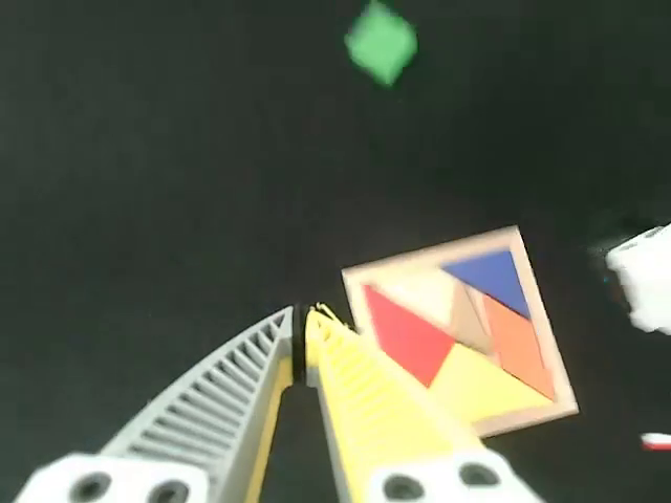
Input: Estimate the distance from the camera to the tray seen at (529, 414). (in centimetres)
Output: 31
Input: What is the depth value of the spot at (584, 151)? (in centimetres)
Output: 33
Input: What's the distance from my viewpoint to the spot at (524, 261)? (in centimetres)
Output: 32
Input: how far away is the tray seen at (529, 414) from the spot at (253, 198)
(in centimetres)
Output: 23
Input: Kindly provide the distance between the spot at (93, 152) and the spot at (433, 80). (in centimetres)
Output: 24
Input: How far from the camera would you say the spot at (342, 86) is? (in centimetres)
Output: 34
